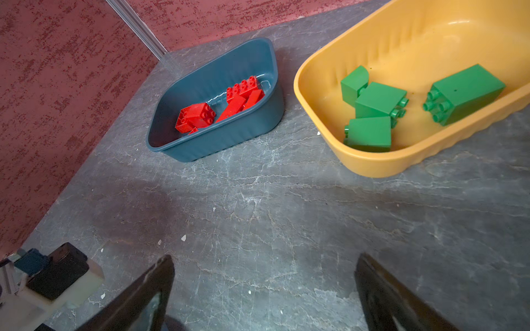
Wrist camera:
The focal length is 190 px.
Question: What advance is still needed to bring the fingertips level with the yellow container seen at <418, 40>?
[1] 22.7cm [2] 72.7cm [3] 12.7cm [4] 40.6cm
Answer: [1]

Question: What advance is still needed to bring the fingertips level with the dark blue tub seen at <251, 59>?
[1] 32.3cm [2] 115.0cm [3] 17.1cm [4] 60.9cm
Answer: [1]

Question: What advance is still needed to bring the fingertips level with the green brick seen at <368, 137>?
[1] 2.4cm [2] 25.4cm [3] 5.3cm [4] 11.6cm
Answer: [4]

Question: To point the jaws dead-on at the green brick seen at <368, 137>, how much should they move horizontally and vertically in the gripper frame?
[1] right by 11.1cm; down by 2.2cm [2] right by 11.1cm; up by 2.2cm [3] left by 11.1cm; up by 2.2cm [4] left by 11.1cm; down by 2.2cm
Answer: [2]

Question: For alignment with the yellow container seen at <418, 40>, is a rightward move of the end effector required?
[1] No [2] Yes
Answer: [2]

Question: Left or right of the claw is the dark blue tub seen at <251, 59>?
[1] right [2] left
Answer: [2]

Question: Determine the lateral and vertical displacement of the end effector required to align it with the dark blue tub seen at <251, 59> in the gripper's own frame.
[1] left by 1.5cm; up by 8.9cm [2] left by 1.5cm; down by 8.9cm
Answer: [1]

